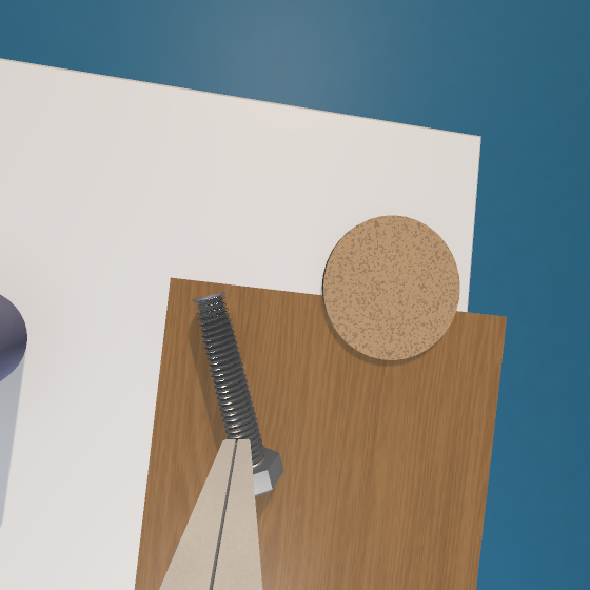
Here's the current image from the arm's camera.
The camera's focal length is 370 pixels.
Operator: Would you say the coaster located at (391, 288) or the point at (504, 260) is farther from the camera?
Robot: the point at (504, 260)
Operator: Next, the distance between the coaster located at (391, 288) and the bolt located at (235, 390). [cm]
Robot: 12.0 centimetres
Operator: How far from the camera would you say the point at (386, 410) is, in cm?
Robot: 25.1 centimetres
